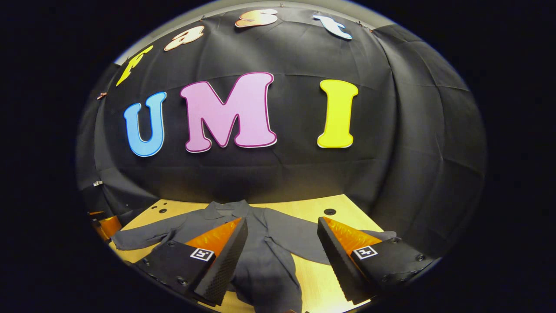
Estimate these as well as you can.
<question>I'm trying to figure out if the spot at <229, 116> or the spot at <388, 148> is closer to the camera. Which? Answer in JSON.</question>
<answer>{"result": "spot at <229, 116>"}</answer>
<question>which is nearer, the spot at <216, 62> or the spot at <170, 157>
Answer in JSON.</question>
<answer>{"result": "spot at <216, 62>"}</answer>
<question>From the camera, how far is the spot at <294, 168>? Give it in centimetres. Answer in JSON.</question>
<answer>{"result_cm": 56.1}</answer>
